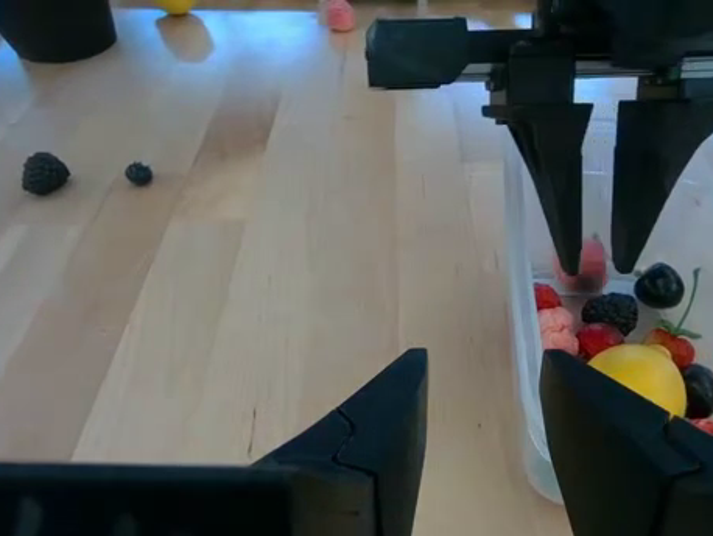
> Scanning the photo from the right edge inward, does the dark bumpy berry at x=45, y=170 show up later than the produce at x=612, y=309?
yes
> After rotating the image 180 degrees, would the produce at x=612, y=309 be shown higher than the dark bumpy berry at x=45, y=170?
yes
> Coming at the yellow lemon at x=634, y=365 from the side opposite the dark bumpy berry at x=45, y=170: is that the left or right in the camera image?
right
> In the camera's view, which direction should the gripper travel to reach the yellow lemon at x=634, y=365, right or left?
right
> To bring the produce at x=612, y=309 to the middle of the view, should the image content be dragged right or left?
left
> After rotating the image 180 degrees, would the dark bumpy berry at x=45, y=170 be shown lower than the yellow lemon at x=634, y=365?
yes
